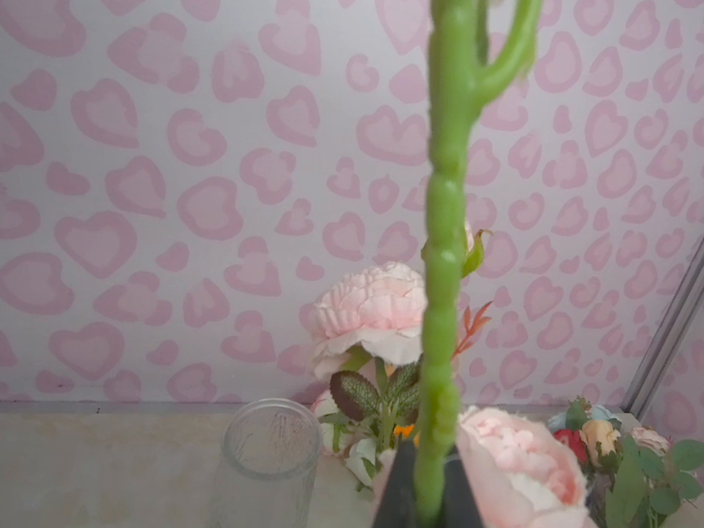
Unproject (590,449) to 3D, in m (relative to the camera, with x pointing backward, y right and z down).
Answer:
(-0.525, 0.317, 0.230)

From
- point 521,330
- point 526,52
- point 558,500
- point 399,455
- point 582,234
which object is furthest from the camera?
point 521,330

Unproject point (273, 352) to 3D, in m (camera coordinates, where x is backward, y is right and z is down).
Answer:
(-0.607, -0.100, 0.110)

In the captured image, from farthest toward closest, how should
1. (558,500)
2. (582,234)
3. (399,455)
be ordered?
(582,234) > (558,500) > (399,455)

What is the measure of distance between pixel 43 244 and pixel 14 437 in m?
0.189

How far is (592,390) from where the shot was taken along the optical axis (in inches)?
29.50

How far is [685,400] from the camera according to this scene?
0.688m

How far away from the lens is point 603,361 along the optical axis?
2.379 feet

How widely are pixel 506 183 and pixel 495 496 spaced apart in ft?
1.675

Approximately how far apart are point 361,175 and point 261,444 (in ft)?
1.035

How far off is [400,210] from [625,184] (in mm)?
364

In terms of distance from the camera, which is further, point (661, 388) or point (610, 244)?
point (661, 388)

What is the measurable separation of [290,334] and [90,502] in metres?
0.244

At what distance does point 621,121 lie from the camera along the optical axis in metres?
0.538

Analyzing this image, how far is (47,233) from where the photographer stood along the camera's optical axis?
50.3 centimetres

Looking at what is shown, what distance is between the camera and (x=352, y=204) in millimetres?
537

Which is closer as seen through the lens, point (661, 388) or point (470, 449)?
point (470, 449)

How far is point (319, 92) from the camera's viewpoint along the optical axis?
478 millimetres

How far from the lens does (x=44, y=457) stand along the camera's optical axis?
0.503m

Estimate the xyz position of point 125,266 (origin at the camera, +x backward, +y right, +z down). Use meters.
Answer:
(-0.529, -0.250, 0.000)

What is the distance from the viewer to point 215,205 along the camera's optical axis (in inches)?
20.26

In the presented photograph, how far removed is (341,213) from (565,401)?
1.816ft

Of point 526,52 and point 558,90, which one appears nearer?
point 526,52
